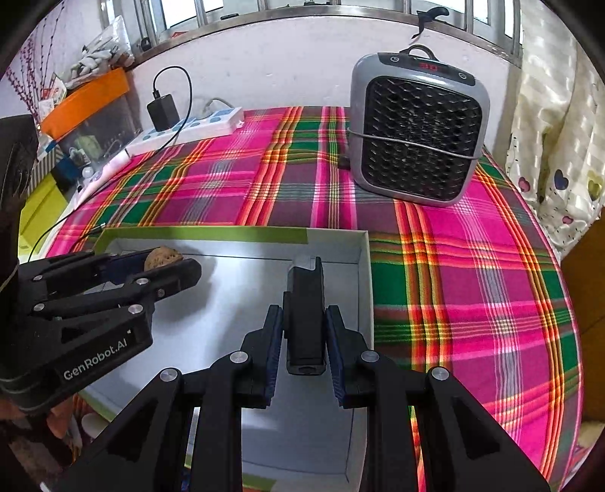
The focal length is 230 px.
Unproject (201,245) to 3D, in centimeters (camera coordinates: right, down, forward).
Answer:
(-7.8, -0.7, 17.1)

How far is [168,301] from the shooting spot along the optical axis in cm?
15.8

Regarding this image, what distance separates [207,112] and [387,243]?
37.5 cm

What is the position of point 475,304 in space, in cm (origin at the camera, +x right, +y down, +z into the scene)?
(13.2, 3.8, 13.7)

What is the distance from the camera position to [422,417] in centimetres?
5.8

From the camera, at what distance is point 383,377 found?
0.066 metres

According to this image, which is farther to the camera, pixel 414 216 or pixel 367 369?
pixel 414 216

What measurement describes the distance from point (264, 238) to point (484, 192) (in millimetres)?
262

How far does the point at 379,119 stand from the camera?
148 millimetres

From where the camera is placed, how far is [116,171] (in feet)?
1.029

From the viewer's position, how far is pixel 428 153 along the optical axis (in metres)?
0.151

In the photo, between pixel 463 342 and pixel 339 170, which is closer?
pixel 463 342

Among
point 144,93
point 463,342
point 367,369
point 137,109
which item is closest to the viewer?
point 367,369

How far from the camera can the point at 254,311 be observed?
15.0 cm

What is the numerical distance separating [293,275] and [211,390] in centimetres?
8.0

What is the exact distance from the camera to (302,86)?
38.8cm

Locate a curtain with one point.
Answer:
(560, 133)

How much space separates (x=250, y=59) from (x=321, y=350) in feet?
1.696
